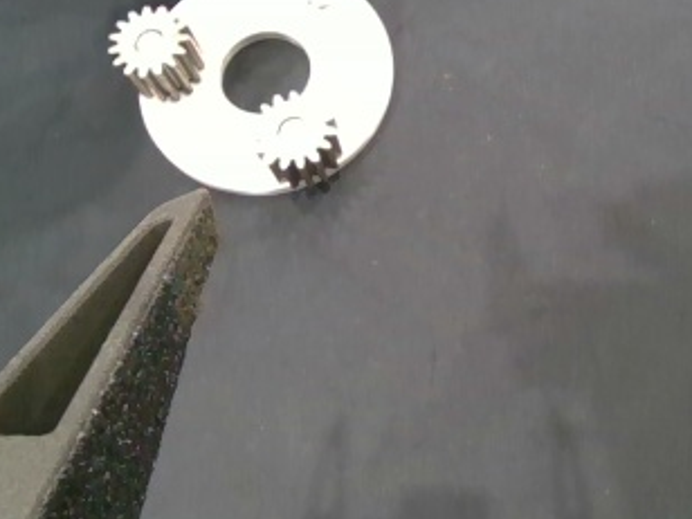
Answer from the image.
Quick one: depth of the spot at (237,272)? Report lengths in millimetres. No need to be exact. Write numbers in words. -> three hundred seventy-nine millimetres
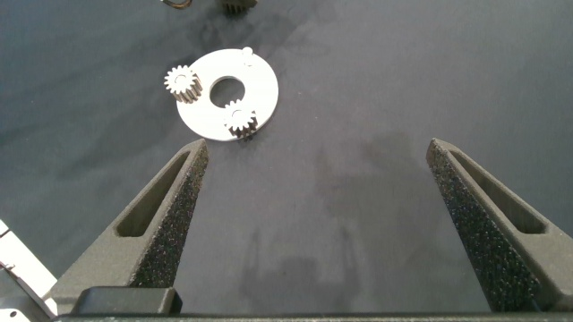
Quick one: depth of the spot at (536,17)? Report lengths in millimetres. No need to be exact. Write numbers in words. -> four hundred twenty-seven millimetres
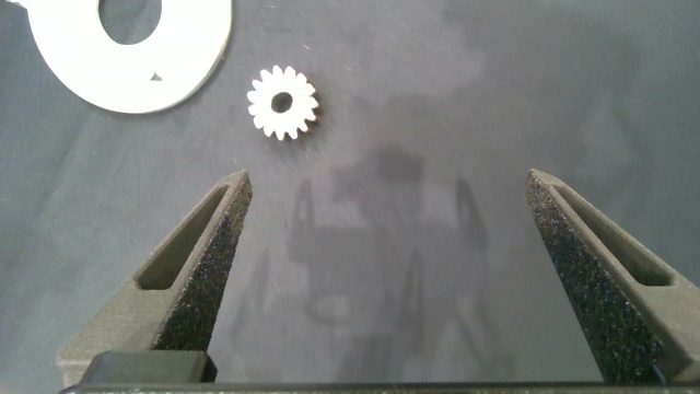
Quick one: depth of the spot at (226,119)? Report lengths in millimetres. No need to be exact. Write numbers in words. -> two hundred forty-seven millimetres
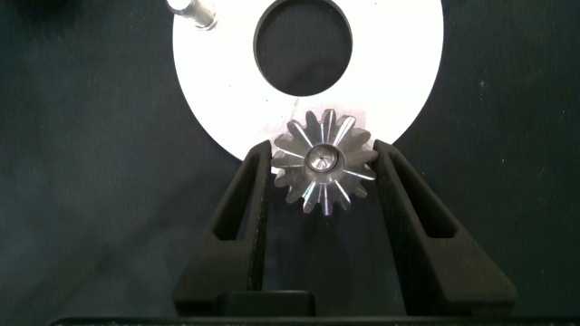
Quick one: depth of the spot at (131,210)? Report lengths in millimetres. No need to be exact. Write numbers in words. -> one hundred eighty-nine millimetres
